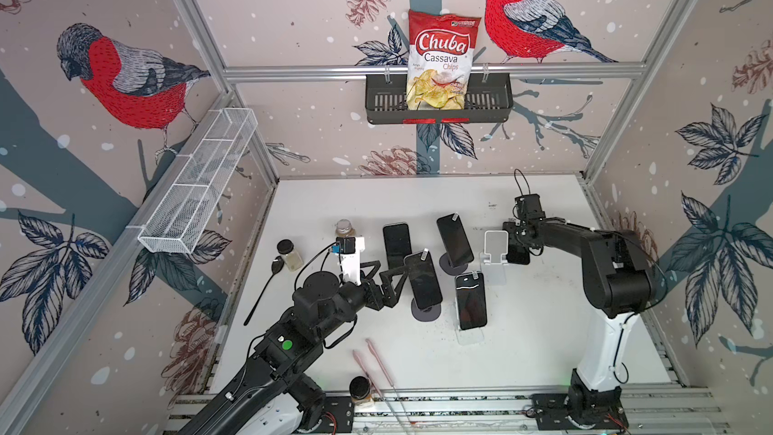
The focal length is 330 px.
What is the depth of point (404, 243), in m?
0.902
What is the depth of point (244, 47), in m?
0.917
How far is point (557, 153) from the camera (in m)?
1.215
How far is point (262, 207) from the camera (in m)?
1.210
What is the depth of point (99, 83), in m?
0.609
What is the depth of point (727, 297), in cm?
71.9
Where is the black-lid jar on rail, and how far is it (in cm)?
(360, 385), 70.1 cm
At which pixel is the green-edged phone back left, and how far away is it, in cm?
(398, 243), 89.7 cm
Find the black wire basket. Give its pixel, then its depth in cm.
(489, 98), 95.9 cm
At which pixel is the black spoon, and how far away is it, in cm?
(277, 264), 99.0 cm
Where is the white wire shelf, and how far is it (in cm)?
(196, 194), 76.9 cm
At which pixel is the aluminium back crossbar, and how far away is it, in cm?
(381, 72), 92.5 cm
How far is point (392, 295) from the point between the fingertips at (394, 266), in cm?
9.5
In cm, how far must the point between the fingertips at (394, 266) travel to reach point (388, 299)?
9.8
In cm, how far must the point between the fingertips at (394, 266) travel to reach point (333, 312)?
18.8
